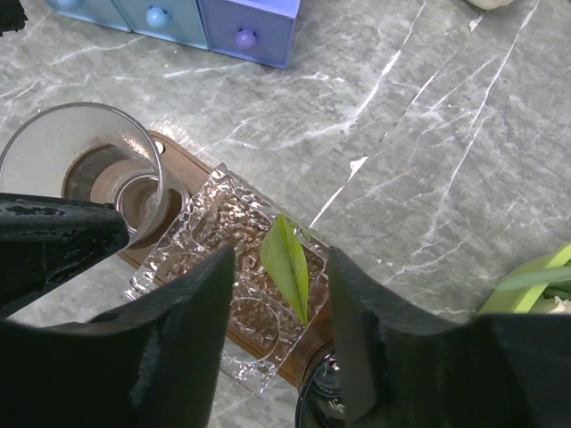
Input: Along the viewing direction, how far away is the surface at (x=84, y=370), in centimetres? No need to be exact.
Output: 5 centimetres.
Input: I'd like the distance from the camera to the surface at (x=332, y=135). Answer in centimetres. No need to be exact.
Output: 33 centimetres.
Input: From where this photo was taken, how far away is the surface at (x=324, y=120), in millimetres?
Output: 331 millimetres.
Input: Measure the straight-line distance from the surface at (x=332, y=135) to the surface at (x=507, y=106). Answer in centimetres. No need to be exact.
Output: 18 centimetres.
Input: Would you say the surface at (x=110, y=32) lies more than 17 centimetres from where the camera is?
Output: Yes.
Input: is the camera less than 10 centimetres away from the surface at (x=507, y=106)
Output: No.
